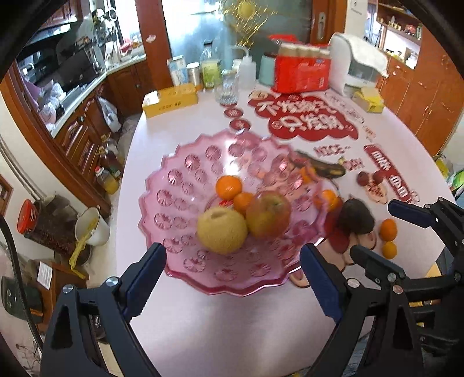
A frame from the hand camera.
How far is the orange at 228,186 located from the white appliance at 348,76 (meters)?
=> 0.696 meters
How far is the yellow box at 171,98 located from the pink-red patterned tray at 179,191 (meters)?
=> 0.366 meters
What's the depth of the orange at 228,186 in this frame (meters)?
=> 0.291 meters
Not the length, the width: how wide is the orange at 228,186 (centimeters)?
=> 4.3 centimeters
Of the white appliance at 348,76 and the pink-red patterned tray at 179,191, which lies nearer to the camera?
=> the pink-red patterned tray
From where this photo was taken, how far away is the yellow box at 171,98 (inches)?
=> 18.9 inches
